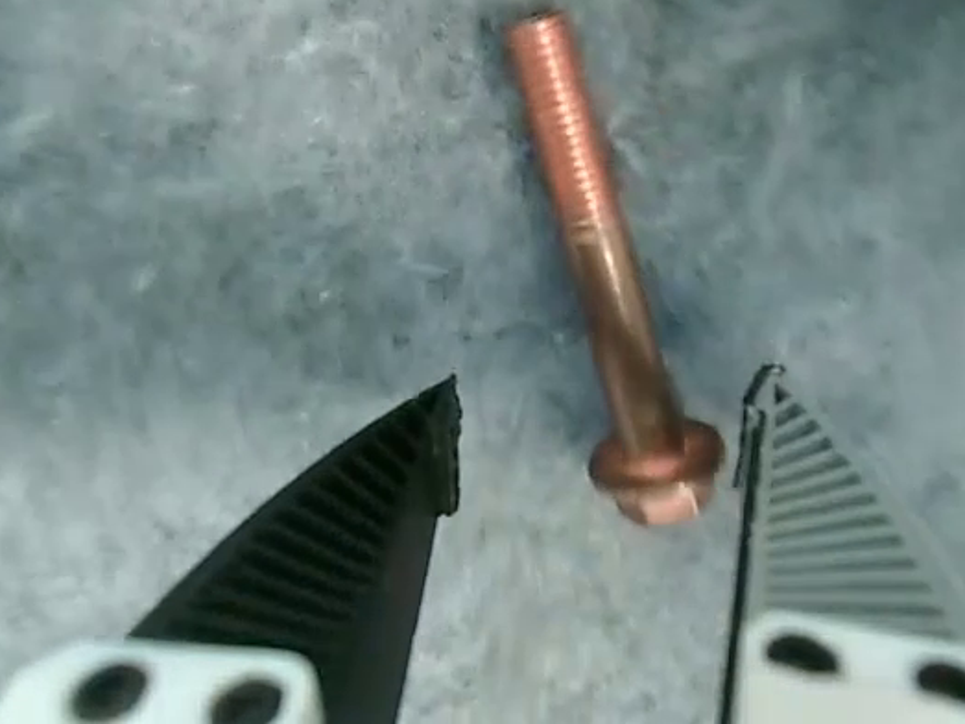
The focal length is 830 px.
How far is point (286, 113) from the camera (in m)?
0.12
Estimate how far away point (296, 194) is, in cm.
12.4
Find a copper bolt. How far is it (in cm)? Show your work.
Location: (604, 263)
Opposite edges: (506, 45), (679, 520)
Size in the image = sqrt((679 - 506)**2 + (520 - 45)**2) = 506 px
Real size ~ 7.3 cm
Distance from the camera = focal length * real size / size in the image = 830 * 7.3 / 506 = 12.0 cm
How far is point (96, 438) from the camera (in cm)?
13.8
